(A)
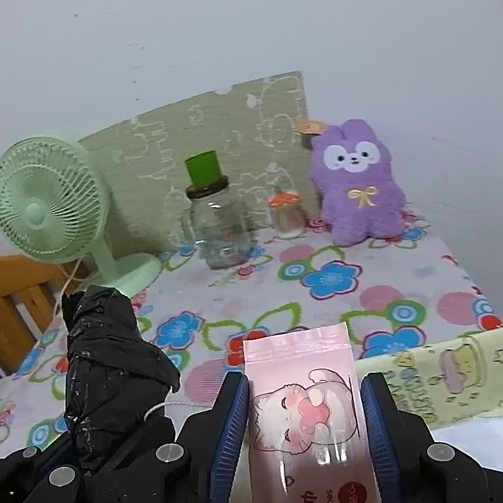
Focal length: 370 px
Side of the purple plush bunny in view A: right.
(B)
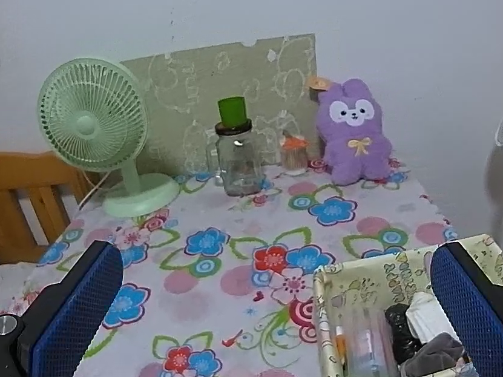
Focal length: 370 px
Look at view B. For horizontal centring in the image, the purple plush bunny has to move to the left.
